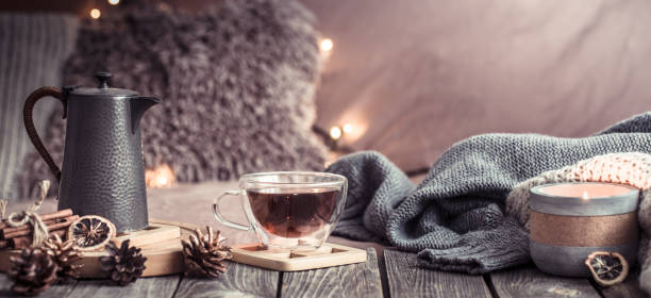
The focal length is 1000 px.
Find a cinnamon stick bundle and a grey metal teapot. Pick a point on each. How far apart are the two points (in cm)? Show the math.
Cinnamon stick bundle: pixel (29, 239), depth: about 104.7 cm
Grey metal teapot: pixel (98, 152), depth: about 109.8 cm
Offset across the image: about 10.9 cm
Depth offset = 109.8 - 104.7 = 5.1 cm
Distance = sqrt(offset across the image^2 + depth offset^2) = sqrt(10.9^2 + 5.1^2) = 12.0 cm
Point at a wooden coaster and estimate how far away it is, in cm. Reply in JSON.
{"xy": [297, 257], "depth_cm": 108.6}
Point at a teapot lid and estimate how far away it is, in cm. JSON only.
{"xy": [102, 87], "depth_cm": 111.7}
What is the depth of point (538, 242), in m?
1.050
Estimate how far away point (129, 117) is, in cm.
112.6
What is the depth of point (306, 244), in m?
1.106
